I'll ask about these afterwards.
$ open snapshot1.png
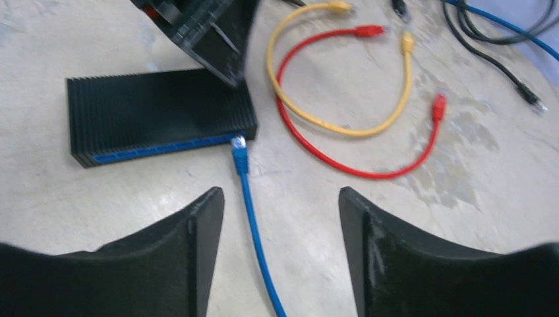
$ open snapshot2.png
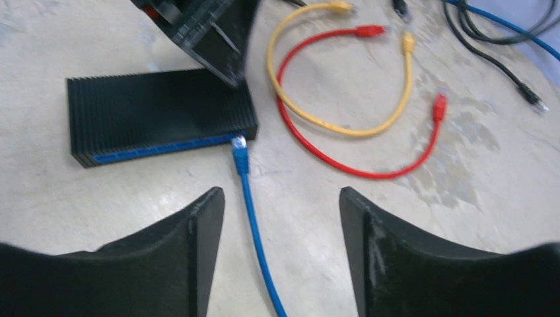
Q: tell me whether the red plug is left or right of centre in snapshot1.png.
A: right
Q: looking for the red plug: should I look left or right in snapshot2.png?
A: right
